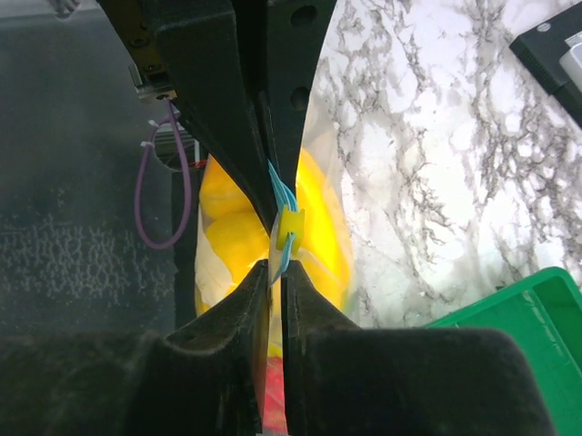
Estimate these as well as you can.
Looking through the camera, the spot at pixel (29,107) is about 55 cm away.
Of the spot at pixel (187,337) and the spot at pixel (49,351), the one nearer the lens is the spot at pixel (49,351).
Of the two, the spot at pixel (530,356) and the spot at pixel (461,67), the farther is the spot at pixel (461,67).
